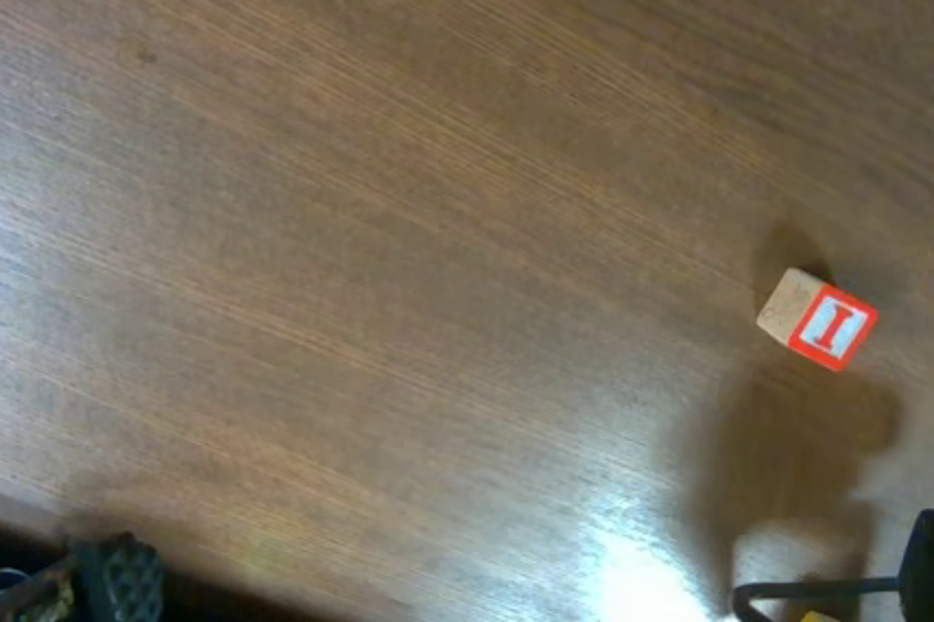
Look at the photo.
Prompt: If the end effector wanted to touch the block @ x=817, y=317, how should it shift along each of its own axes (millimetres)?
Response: right by 128 / down by 57 / forward by 193

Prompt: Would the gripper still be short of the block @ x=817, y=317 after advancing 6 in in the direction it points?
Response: Yes.

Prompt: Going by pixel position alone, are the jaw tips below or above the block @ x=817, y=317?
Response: Below.

